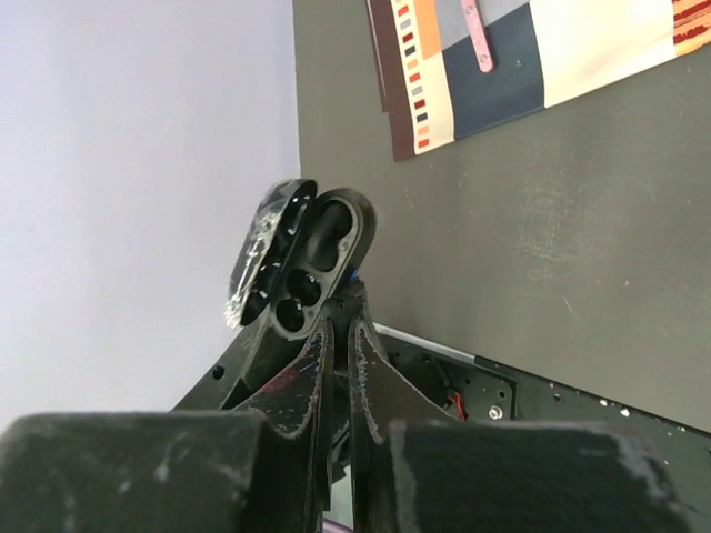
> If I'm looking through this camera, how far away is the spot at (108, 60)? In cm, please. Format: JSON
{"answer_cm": 49.7}
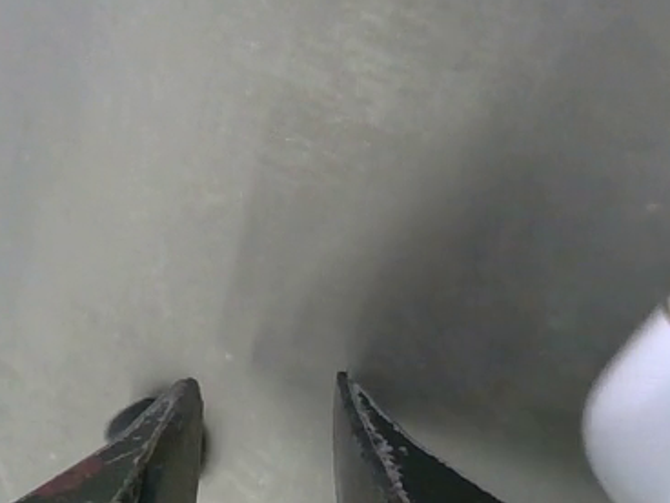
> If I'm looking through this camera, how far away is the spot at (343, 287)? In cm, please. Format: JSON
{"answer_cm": 14.6}
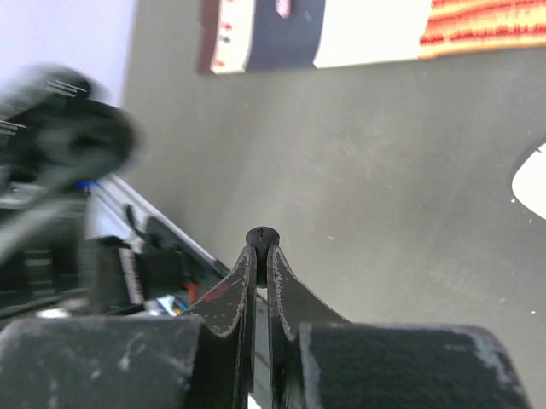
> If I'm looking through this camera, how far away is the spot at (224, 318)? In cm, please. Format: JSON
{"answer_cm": 7.3}
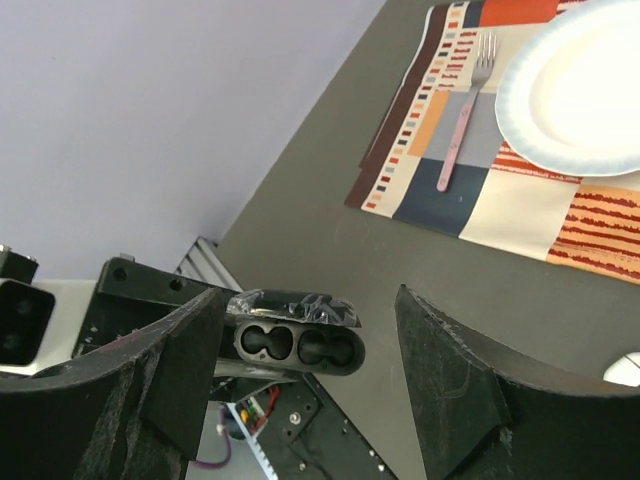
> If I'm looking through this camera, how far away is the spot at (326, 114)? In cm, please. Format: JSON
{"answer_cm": 64.7}
